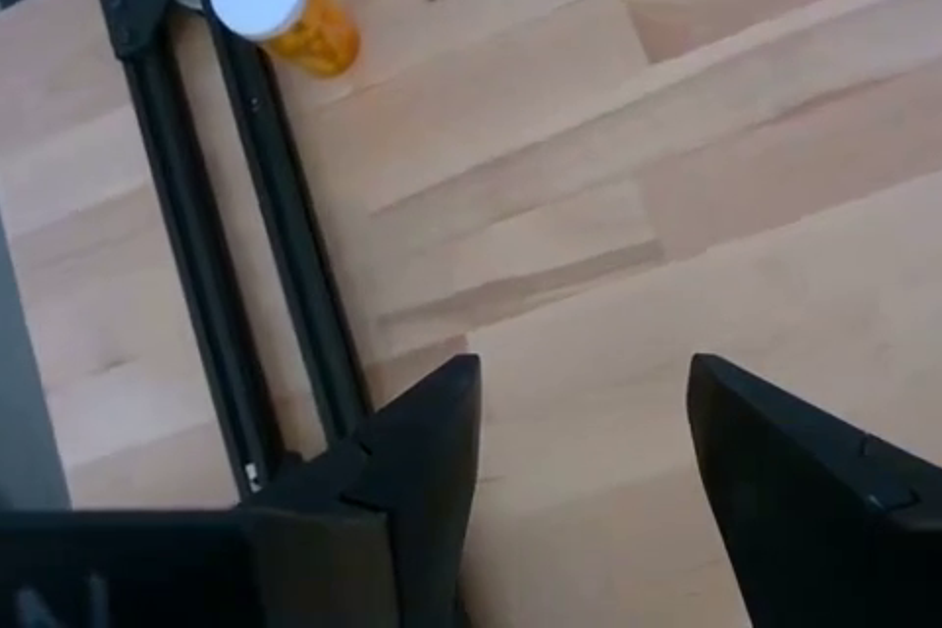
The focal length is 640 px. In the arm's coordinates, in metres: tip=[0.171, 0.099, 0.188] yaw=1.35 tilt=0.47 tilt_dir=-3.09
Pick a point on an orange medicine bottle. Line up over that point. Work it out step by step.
Orange medicine bottle: pixel (285, 10)
Going straight down, the gripper lands at: (604, 360)
Gap right in the image: about -0.138 m
Gap up in the image: about 0.158 m
Image right, in the arm's axes = (cos(yaw), sin(yaw)) = (cos(1.35), sin(1.35)) = (0.219, 0.976)
Image up, in the arm's axes = (-sin(yaw), cos(yaw)) = (-0.976, 0.219)
Move = gap right * image right + gap up * image up = -0.138 * (0.219, 0.976) + 0.158 * (-0.976, 0.219) = (-0.184, -0.100) m
New position = tip + move = (0.171, 0.099) + (-0.184, -0.100) = (-0.013, -0.001) m
Length of the move = sqrt((-0.184)^2 + (-0.100)^2) = 0.209 m
Lined up already (within 0.02 m)? 0.209 >= 0.02, so no
